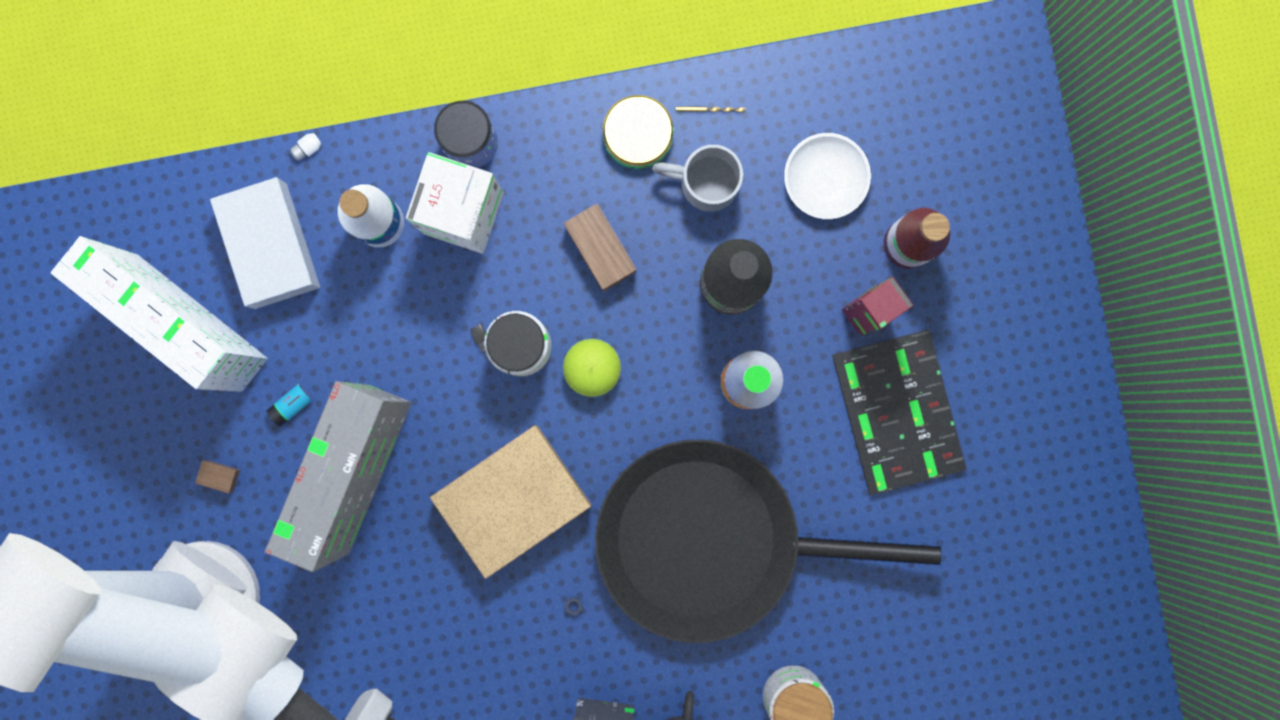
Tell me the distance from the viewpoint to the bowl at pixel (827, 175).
2.49 meters
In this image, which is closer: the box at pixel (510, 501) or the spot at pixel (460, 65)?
the box at pixel (510, 501)
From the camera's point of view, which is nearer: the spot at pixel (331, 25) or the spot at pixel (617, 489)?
the spot at pixel (617, 489)
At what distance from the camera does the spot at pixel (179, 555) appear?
2.32 meters
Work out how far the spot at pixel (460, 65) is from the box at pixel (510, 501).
0.98 meters
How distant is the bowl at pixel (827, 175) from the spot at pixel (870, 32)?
0.18 meters
